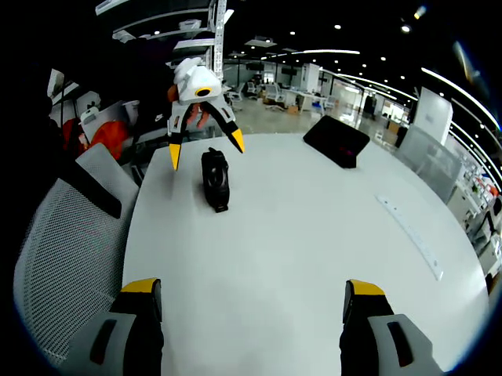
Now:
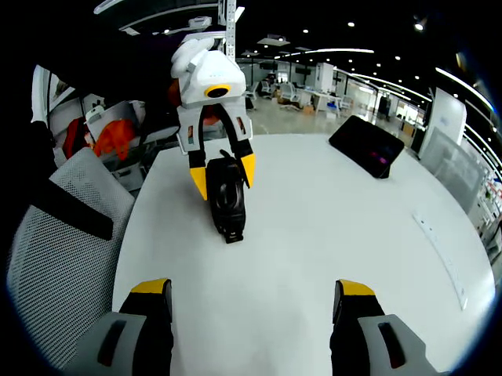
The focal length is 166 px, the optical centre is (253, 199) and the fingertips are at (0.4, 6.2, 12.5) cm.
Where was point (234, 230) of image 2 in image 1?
[221, 202]
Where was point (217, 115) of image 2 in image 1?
[207, 110]
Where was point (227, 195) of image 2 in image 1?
[217, 175]
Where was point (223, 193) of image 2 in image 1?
[214, 173]
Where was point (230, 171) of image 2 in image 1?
[218, 159]
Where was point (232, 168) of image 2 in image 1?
[219, 157]
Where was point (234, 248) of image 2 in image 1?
[221, 216]
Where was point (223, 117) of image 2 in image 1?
[211, 110]
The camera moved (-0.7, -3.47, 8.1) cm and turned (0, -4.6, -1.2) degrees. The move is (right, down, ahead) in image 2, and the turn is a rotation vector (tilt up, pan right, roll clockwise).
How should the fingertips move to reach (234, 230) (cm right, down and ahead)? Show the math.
Match in image 1: (221, 202)
Lens distortion: small
With the camera's turn undone = (221, 202) rotated by (0, 4.6, 1.2) degrees = (235, 201)
Disparity in y = 201 − 230 = -29 px
Pixels from centre = 201 − 199 = 2 px
Depth = (focal length × move down − pixels from centre × move ahead) / disparity = (166 × (-3.47) − 2 × 8.1) / (-29) = (-576.02 − 16.2) / (-29) = -592.22 / (-29) = 20.4 cm
Right of the camera = (x − centre x) × depth / focal length = (234 − 253) × 20.4 / 166 = -2.3 cm
Down from the camera = (y − centre y) × depth / focal length = (230 − 199) × 20.4 / 166 = 3.8 cm
From the fingertips = (right, down, depth) − fingertips = (-2.3, 3.8, 20.4) − (0.4, 6.2, 12.5) = (-2.7, -2.4, 7.9) cm
If I closed now, would that point be between the fingertips? no
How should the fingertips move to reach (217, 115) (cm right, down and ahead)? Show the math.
Match in image 1: (207, 110)
Lens distortion: too large to triangulate
Depth ≈ 21.4 cm
Right of the camera ≈ -5.1 cm
Down from the camera ≈ -12.1 cm
From the fingertips = (right, down, depth) − fingertips = (-5.1, -12.1, 21.4) − (0.4, 6.2, 12.5) = (-5.5, -18.3, 8.9) cm
If I closed now, would that point be between the fingertips? no
